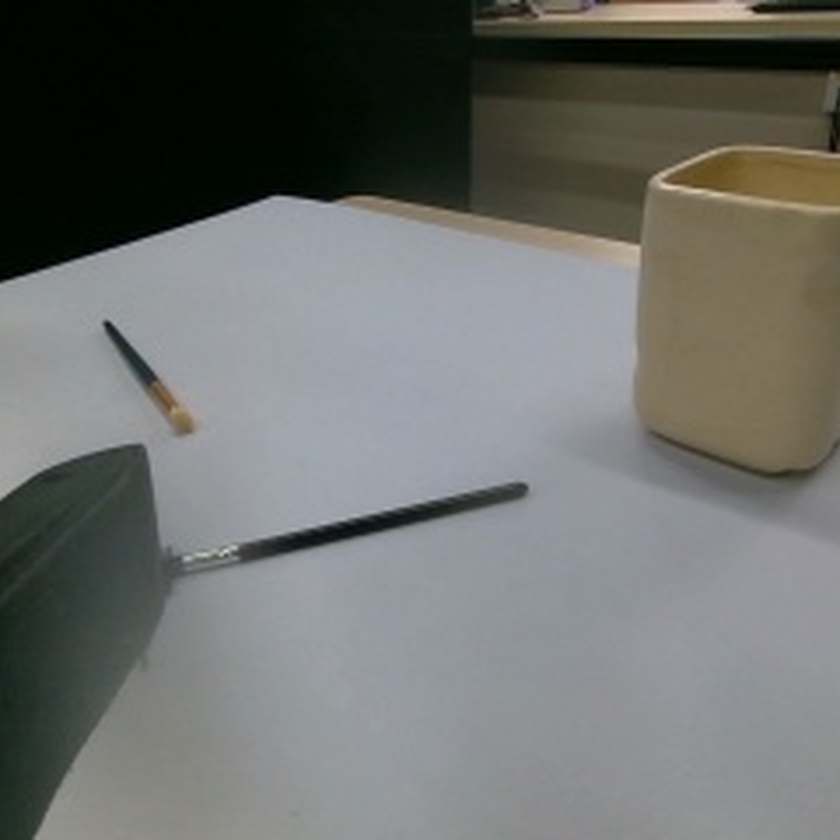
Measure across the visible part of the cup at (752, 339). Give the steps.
Actual size ≈ 13.4 cm
Edge pixels: (730, 461), (789, 149)
Size in the image = √((789 - 730)² + (461 - 149)²) = 318 px
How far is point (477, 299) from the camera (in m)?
0.486
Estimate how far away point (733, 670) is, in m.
0.227
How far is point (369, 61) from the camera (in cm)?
121.0
